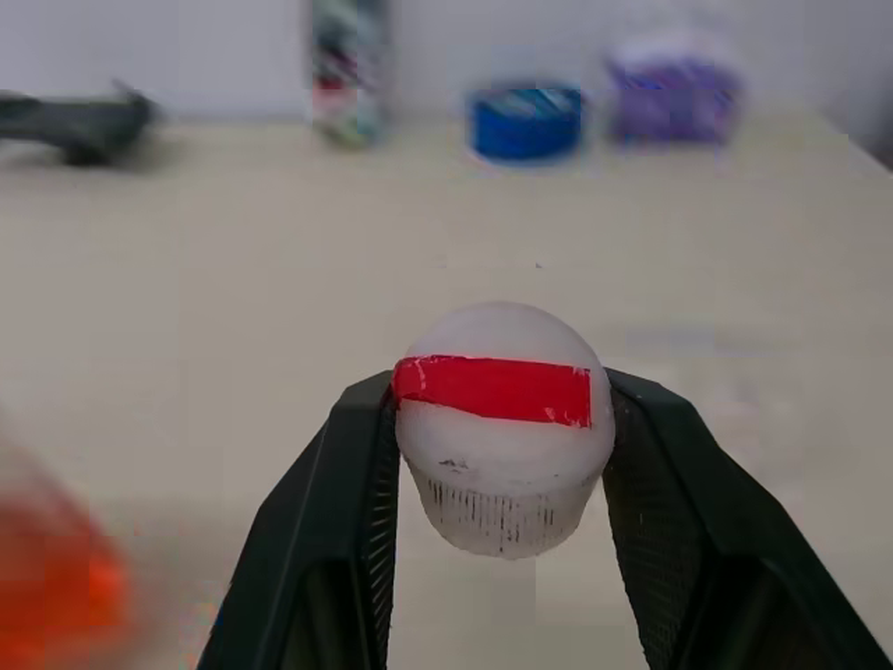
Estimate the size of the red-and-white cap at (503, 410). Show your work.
True size ≈ 3.9 cm
Opposite edges: (489, 302), (522, 557)
Size in the image = √((522 - 489)² + (557 - 302)²) = 257 px
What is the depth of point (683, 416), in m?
0.073
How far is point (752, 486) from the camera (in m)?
0.064
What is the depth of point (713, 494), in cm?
6.2
